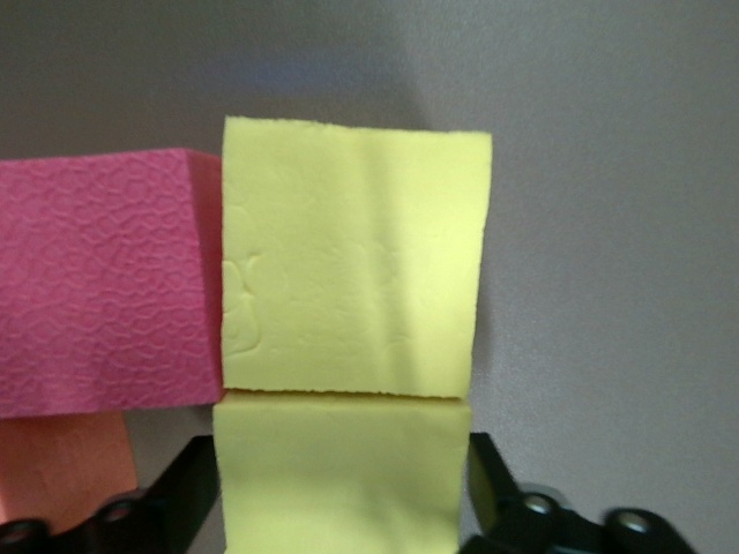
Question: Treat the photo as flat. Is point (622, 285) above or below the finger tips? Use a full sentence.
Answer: Point (622, 285) appears above the finger tips in the photo.

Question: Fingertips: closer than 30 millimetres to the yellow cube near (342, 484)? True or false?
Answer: false

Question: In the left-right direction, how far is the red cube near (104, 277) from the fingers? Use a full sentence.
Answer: To line the gripper up with the red cube near (104, 277), it needs to move 5.3 centimetres to the left.

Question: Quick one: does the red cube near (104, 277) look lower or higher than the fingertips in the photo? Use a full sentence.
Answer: In the photo, the red cube near (104, 277) appears higher than the fingertips.

